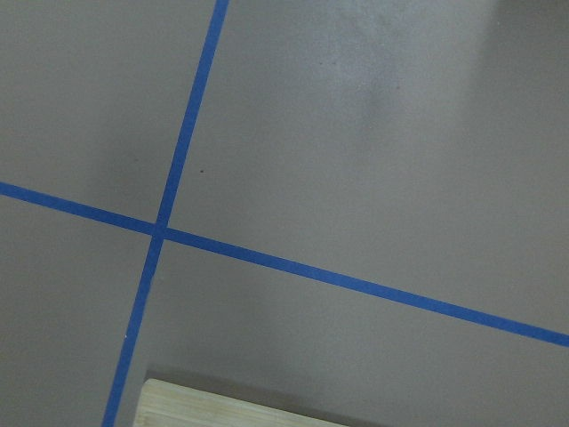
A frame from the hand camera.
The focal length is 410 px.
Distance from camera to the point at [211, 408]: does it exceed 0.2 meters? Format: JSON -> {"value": true}
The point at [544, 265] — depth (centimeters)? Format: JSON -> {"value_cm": 34.4}
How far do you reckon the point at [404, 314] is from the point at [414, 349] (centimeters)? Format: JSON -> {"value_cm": 3.1}
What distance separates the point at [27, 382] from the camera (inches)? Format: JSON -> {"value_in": 13.4}
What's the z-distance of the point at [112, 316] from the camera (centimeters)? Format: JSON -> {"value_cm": 33.9}
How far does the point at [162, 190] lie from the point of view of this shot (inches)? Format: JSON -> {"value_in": 13.3}
